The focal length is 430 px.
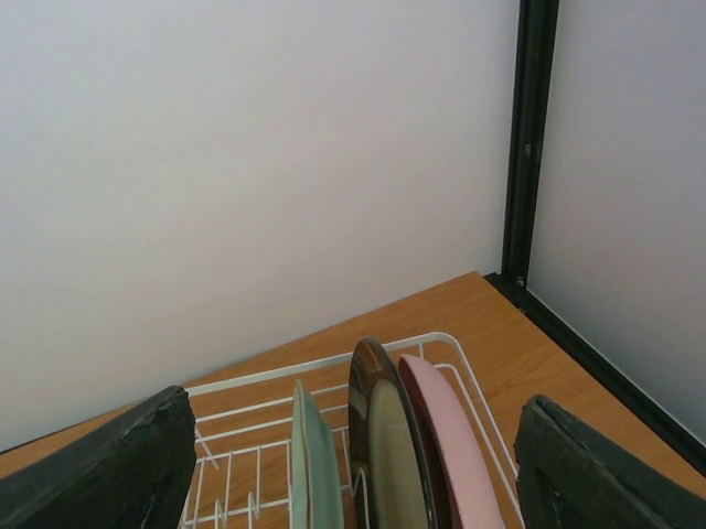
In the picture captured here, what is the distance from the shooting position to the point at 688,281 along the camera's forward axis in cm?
41.3

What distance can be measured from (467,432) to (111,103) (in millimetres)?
394

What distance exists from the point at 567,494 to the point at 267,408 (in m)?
0.487

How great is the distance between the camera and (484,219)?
61.2 centimetres

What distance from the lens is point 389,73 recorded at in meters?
0.452

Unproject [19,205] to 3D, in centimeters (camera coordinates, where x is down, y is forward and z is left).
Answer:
(-5.3, 40.1, 31.3)

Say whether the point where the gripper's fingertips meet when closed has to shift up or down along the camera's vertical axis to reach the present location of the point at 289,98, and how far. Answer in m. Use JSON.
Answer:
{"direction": "up", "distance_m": 0.197}

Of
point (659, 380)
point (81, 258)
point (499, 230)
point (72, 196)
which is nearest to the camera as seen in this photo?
point (72, 196)

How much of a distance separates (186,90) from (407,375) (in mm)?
320

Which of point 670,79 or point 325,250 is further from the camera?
point 325,250

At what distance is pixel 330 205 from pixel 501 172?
0.787ft

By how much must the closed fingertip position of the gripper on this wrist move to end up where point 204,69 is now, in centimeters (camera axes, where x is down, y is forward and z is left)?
(-20.9, 29.6, 13.7)

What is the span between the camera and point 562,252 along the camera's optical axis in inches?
22.67

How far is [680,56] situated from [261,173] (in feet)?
1.287

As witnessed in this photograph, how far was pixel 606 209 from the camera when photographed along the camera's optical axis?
48.1 cm

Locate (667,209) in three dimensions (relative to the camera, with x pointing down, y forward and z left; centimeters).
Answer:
(-5.0, 40.9, -30.2)

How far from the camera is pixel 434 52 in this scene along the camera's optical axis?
0.457m

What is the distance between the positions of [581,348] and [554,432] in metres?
0.565

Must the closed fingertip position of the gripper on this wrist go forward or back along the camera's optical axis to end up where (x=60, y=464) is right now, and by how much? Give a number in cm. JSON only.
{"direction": "back", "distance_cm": 3.5}

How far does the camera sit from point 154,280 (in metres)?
0.490

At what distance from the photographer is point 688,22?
0.341m

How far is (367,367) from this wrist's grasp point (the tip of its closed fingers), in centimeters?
26.3

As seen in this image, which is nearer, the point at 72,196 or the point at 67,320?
the point at 72,196

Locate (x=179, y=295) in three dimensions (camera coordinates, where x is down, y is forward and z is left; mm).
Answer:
(40, 511, 206)

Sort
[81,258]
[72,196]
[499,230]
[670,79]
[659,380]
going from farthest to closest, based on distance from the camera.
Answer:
[499,230] → [659,380] → [81,258] → [72,196] → [670,79]

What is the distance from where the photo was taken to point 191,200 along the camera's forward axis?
0.454 m

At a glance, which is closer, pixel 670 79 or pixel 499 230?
pixel 670 79
